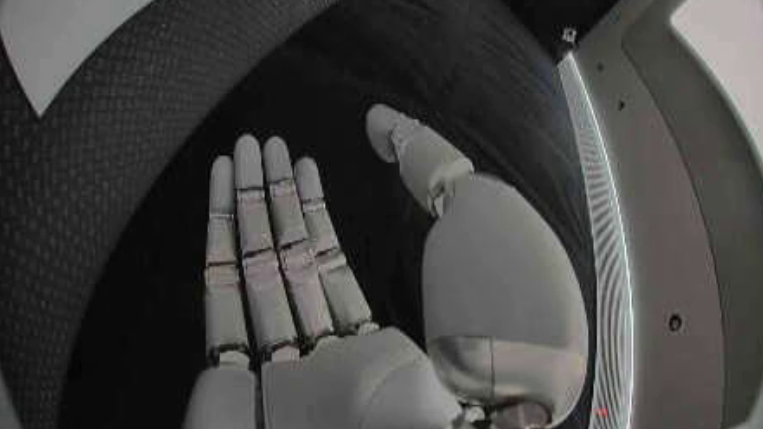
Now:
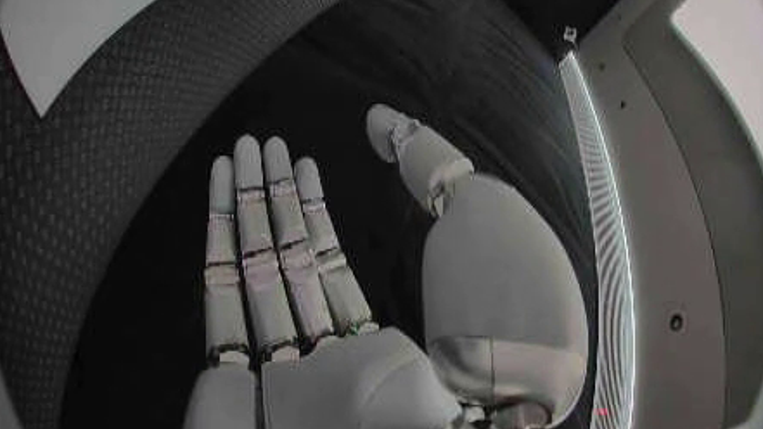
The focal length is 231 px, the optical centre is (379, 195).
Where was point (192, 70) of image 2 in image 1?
[191, 69]
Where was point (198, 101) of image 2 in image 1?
[196, 100]
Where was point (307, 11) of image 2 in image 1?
[305, 11]
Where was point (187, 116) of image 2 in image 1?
[185, 116]
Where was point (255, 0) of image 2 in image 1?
[253, 0]
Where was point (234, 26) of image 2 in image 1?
[232, 26]
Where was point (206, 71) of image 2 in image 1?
[204, 71]
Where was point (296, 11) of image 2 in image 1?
[295, 11]
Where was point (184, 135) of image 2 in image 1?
[182, 135]
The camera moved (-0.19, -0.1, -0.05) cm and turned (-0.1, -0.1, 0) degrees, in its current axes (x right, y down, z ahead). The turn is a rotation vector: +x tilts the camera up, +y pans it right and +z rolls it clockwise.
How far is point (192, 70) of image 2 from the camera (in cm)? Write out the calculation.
Match in image 1: (191, 69)
Lens distortion: too large to triangulate
Depth ≈ 17.2 cm
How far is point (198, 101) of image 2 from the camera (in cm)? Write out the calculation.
Match in image 1: (196, 100)
Lens distortion: too large to triangulate
Depth ≈ 20.3 cm
